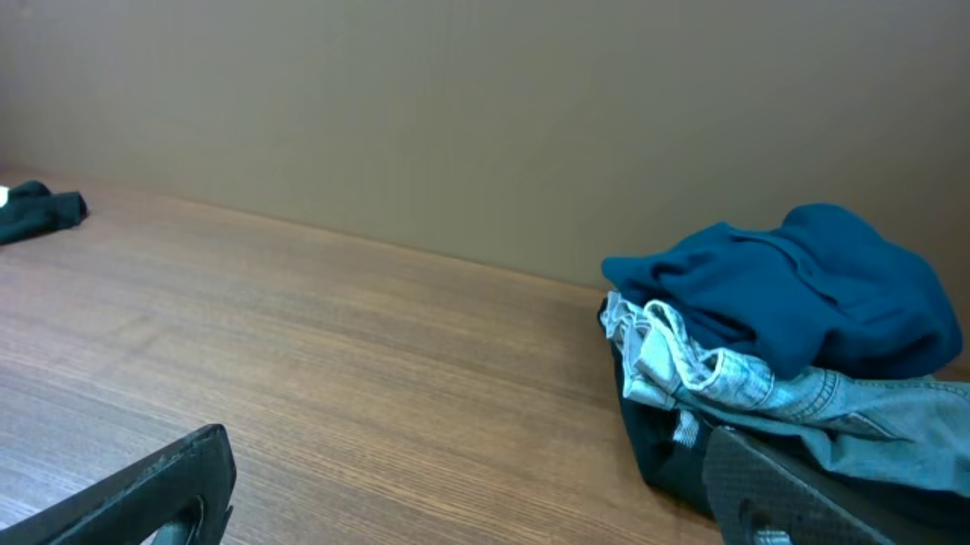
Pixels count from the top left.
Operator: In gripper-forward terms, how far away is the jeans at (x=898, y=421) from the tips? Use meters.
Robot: 0.186 m.
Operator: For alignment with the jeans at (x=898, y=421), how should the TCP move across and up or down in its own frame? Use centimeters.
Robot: 28.0 cm right, 15.7 cm down.
